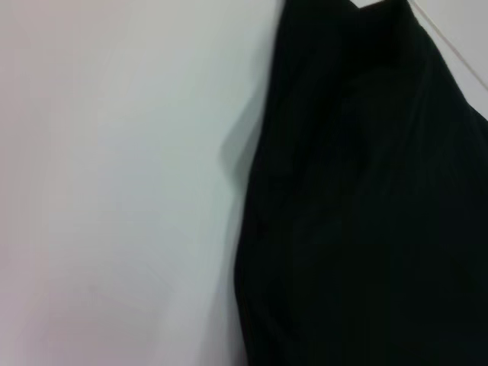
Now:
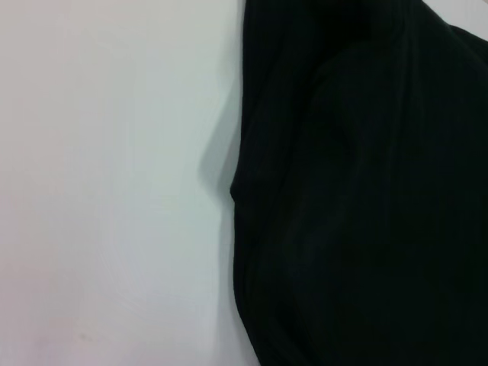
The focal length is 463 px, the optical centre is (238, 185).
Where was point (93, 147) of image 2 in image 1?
[132, 106]
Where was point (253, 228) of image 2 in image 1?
[263, 215]
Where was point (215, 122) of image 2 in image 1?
[240, 112]
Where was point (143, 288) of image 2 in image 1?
[155, 250]
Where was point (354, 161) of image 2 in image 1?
[364, 172]
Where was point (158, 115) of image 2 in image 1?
[193, 92]
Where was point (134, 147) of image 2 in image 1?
[168, 116]
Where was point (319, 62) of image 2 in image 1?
[343, 80]
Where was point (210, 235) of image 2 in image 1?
[220, 215]
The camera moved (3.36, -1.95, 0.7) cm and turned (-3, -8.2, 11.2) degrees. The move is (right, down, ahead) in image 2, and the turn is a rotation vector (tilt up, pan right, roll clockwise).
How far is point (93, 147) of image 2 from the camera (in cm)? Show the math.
Same point in image 1: (132, 106)
Lens distortion: small
Corrected for the turn = (132, 106) rotated by (3, 8.2, -11.2) degrees = (184, 99)
Shift in x = 184 − 93 = 91 px
Pixels from centre = 184 − 238 = -54 px
Depth = (focal length × move right − pixels from centre × move ahead) ÷ shift = (463 × 3.36 − (-54) × 0.7) ÷ 91 = (1555.68 − (-37.8)) ÷ 91 = 1593.48 ÷ 91 = 17.5 cm
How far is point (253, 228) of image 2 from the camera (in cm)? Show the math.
Same point in image 1: (263, 215)
Lens distortion: small
Corrected for the turn = (263, 215) rotated by (3, 8.2, -11.2) degrees = (333, 179)
Shift in x = 333 − 253 = 80 px
Pixels from centre = 333 − 238 = 95 px
Depth = (focal length × move right − pixels from centre × move ahead) ÷ shift = (463 × 3.36 − 95 × 0.7) ÷ 80 = (1555.68 − 66.5) ÷ 80 = 1489.18 ÷ 80 = 18.6 cm
